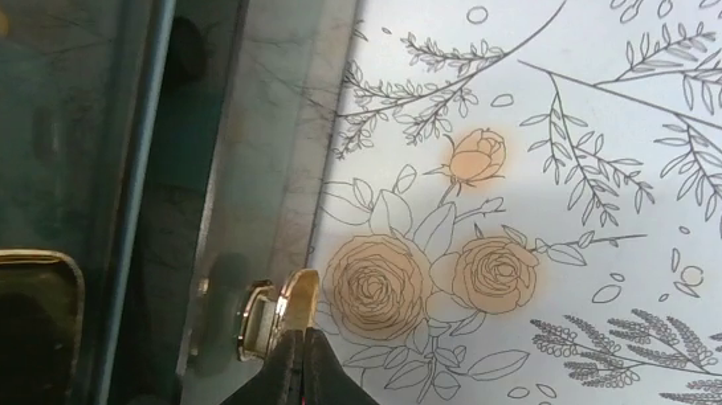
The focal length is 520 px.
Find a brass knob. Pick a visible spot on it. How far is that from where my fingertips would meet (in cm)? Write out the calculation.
Where the fingertips would meet: at (303, 342), depth ≈ 14.9 cm
Brass knob: at (273, 313), depth ≈ 14.6 cm
Forward = object depth − fingertip depth = 14.6 − 14.9 = -0.3 cm
Right of the fingertips ≈ -0.8 cm
Down from the fingertips ≈ -0.9 cm
Straight-line distance = √(forward² + right² + down²) = √((-0.3)² + (-0.8)² + (-0.9)²) = 1.2 cm
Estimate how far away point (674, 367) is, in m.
0.156
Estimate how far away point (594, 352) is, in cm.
16.4
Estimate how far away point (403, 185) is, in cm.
18.3
